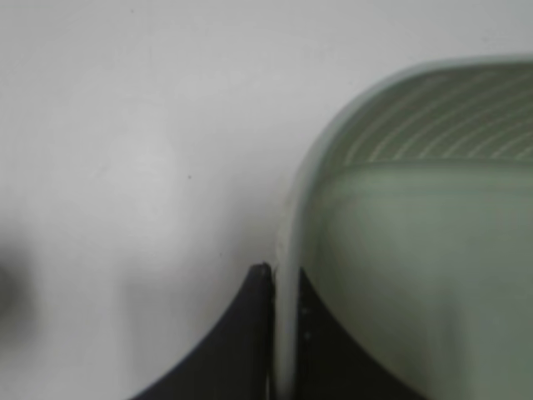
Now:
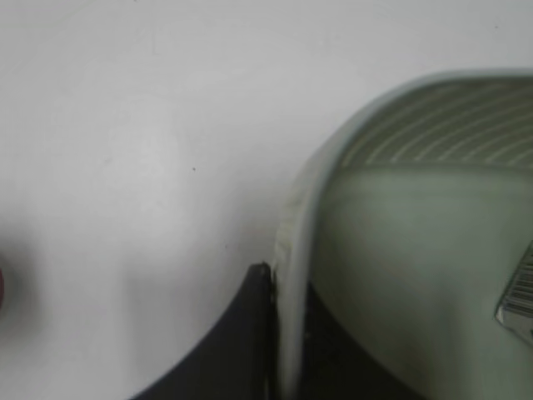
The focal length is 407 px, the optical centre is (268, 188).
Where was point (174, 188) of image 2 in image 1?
[170, 195]
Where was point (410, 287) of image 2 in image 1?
[404, 293]
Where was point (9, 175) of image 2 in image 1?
[5, 182]
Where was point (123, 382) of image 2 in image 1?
[119, 390]
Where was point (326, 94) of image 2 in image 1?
[321, 102]
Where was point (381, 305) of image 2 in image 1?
[375, 312]
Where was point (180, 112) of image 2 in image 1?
[176, 120]
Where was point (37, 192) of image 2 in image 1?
[33, 200]
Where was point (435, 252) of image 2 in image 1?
[429, 259]
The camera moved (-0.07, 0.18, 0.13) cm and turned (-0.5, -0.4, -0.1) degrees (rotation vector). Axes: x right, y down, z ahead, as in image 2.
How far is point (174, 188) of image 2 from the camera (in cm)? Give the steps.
In image 1: (170, 195)
Lens distortion: small
Without the rotation = (170, 195) rotated by (0.5, 0.4, 0.1) degrees = (173, 191)
Shift in y = 191 - 188 = 3 px, too small to triangulate
Depth by eye ~ 21.1 cm
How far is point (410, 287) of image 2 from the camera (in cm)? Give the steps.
In image 1: (404, 293)
Lens distortion: small
Without the rotation = (404, 293) rotated by (0.5, 0.4, 0.1) degrees = (407, 290)
Shift in x = 407 - 410 = -3 px, too small to triangulate
Depth by eye ~ 17.8 cm
